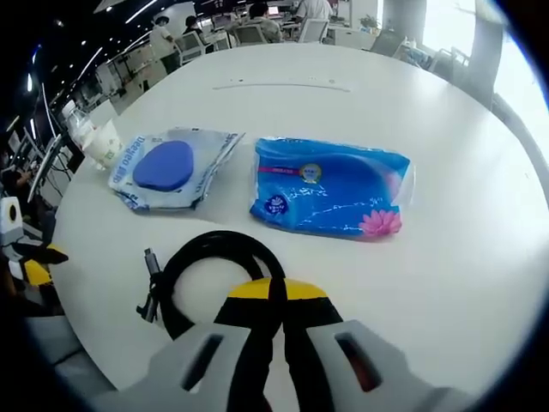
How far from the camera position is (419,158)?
0.181 m

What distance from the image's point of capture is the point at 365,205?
0.139 metres

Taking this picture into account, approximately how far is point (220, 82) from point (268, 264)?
0.427 m

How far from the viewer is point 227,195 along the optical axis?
0.175m

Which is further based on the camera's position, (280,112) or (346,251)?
(280,112)

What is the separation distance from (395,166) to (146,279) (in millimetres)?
254

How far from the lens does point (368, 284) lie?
119 millimetres

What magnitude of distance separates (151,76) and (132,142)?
181.91 inches

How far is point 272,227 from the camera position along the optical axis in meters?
0.153

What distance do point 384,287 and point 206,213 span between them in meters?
0.172

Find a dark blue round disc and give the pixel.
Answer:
(165,167)

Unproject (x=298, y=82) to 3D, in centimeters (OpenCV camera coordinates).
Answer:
(4.1, -24.0, 30.7)

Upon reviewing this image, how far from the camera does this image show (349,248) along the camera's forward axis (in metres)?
0.136

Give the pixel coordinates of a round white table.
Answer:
(446, 249)

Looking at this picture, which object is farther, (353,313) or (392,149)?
(392,149)

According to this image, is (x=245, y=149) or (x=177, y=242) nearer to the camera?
(x=177, y=242)

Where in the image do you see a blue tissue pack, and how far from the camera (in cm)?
[330,186], 14.8 cm

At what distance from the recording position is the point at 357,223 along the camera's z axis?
137mm

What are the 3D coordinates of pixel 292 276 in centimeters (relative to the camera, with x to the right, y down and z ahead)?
(1.0, 5.6, 13.0)

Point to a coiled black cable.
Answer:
(196,266)

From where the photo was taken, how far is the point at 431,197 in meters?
0.150
